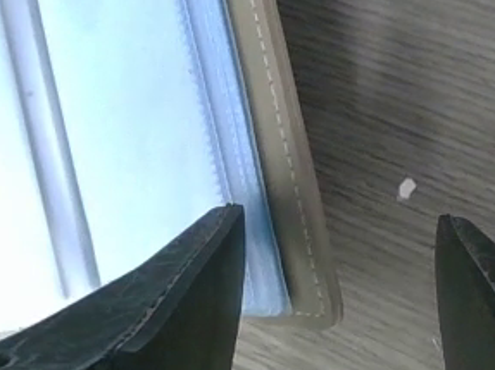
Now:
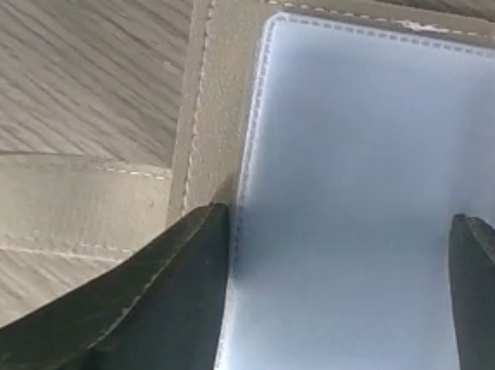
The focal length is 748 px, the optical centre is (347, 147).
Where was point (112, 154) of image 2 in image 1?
out of view
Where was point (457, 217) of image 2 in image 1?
moved
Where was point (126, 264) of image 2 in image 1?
on the gripper
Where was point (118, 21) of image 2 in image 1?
out of view
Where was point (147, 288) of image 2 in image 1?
on the gripper
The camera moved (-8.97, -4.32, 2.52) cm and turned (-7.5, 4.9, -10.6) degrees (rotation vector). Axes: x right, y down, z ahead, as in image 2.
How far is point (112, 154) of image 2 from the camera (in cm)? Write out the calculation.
In image 1: out of view, so can't triangulate
Estimated depth ≈ 18.8 cm
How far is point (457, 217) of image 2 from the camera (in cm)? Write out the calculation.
In image 1: it moved, so can't triangulate
Estimated depth ≈ 14.2 cm
